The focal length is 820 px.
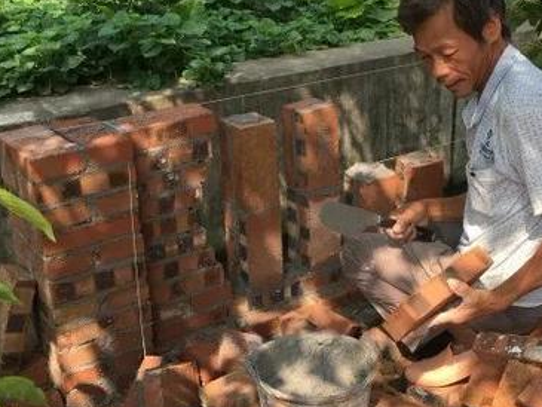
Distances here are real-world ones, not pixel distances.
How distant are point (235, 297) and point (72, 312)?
78 centimetres

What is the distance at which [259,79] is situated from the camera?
13.4ft

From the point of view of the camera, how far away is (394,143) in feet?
15.2

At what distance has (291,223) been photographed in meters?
3.72

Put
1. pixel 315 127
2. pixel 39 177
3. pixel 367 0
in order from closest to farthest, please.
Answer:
pixel 39 177 → pixel 315 127 → pixel 367 0

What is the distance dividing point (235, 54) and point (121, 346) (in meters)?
1.84

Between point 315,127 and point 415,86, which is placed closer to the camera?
point 315,127

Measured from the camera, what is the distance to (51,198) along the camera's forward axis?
2933 mm

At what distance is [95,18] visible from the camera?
4619 millimetres

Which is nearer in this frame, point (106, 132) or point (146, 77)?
point (106, 132)

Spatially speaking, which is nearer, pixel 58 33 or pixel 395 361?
pixel 395 361

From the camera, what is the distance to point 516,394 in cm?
274

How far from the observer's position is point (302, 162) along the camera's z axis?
3.52 metres

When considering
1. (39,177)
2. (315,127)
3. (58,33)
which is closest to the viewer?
(39,177)

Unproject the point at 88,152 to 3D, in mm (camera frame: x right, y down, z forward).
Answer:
(-652, -182, 2969)

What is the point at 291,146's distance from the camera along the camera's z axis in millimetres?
3524

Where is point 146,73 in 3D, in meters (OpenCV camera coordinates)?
(-0.60, -0.63, 4.03)

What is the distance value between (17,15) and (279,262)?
2.71m

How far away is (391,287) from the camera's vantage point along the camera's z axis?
136 inches

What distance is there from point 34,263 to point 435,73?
1.63m

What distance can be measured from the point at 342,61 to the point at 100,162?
181 cm

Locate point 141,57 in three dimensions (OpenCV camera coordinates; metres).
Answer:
(-0.64, -0.72, 4.11)

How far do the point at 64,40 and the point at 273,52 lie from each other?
3.69ft
